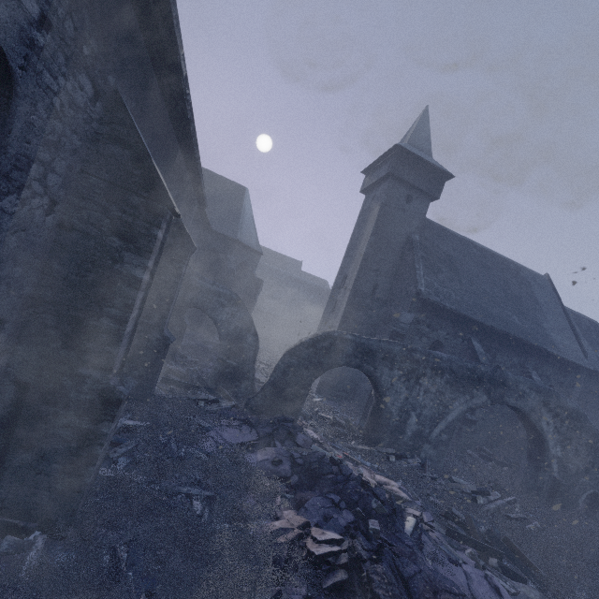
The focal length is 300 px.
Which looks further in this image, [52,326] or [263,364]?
[263,364]

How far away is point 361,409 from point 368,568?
39.5 ft

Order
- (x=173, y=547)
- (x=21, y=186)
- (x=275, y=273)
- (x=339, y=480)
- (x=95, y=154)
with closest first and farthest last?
(x=21, y=186), (x=95, y=154), (x=173, y=547), (x=339, y=480), (x=275, y=273)

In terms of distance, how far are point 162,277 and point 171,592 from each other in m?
6.65

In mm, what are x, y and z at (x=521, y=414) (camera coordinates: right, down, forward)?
(9335, 4815, 12578)

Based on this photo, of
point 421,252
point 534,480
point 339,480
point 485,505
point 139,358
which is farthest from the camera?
point 421,252

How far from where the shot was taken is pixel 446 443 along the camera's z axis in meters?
11.8

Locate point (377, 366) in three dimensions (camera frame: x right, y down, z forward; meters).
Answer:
(2.93, 2.51, 11.23)

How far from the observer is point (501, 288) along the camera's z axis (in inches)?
770

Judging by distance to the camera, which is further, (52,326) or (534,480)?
(534,480)

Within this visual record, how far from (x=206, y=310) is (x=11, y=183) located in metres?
8.44

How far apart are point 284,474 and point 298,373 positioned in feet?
12.4

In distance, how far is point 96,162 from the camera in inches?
161

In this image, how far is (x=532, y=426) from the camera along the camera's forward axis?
1264 cm

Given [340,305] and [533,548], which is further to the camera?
[340,305]

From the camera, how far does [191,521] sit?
4949 millimetres

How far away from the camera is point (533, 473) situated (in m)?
12.7

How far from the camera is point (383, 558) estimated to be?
5.20 metres

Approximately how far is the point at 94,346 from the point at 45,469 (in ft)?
5.96

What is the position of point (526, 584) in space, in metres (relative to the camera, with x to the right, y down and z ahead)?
(5.31, 6.67, 7.01)

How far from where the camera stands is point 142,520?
4.84m

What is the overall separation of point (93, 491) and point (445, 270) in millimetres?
18475

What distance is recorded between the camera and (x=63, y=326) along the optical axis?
4.14 m
